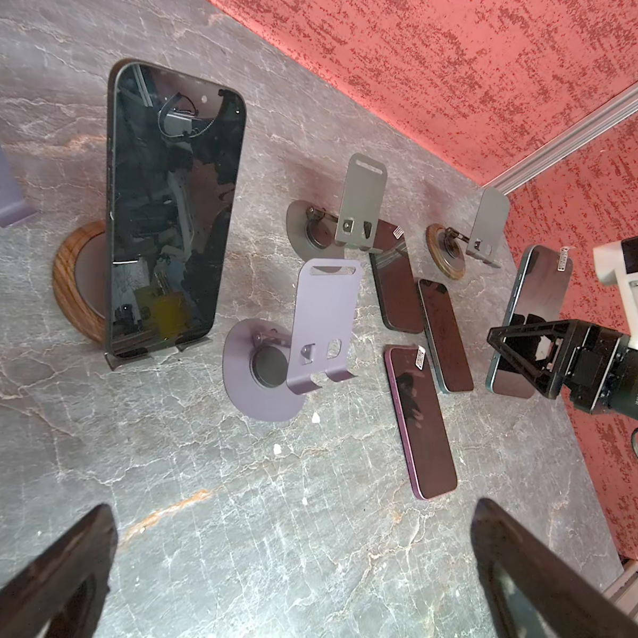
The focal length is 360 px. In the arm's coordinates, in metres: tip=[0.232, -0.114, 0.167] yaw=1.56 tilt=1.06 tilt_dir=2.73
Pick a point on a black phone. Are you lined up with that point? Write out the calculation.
Black phone: pixel (175, 118)
Going straight down, the gripper lands at: (132, 520)
Gap right in the picture ≈ -0.040 m (measured parallel to the ground, though from here the point appears right of the landing spot)
Gap up in the picture ≈ 0.162 m
Picture right, in the arm's axes = (cos(yaw), sin(yaw)) = (cos(1.56), sin(1.56)) = (0.011, 1.000)
Picture up, in the arm's axes = (-sin(yaw), cos(yaw)) = (-1.000, 0.011)
Move = gap right · picture right + gap up · picture up = -0.040 · (0.011, 1.000) + 0.162 · (-1.000, 0.011) = (-0.162, -0.038) m
New position = tip + move = (0.232, -0.114) + (-0.162, -0.038) = (0.070, -0.152) m
Length of the move = √((-0.162)² + (-0.038)²) = 0.166 m
Lined up (within 0.02 m)? 0.166 ≥ 0.02, so no
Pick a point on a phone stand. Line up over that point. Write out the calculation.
Phone stand: pixel (274, 357)
Going straight down, the gripper lands at: (132, 520)
Gap right in the picture ≈ 0.093 m
Gap up in the picture ≈ 0.113 m
Picture right, in the arm's axes = (cos(yaw), sin(yaw)) = (cos(1.56), sin(1.56)) = (0.011, 1.000)
Picture up, in the arm's axes = (-sin(yaw), cos(yaw)) = (-1.000, 0.011)
Move = gap right · picture right + gap up · picture up = 0.093 · (0.011, 1.000) + 0.113 · (-1.000, 0.011) = (-0.112, 0.094) m
New position = tip + move = (0.232, -0.114) + (-0.112, 0.094) = (0.120, -0.020) m
Length of the move = √((-0.112)² + 0.094²) = 0.146 m
Lined up to begin with (within 0.02 m)? 0.146 ≥ 0.02, so no
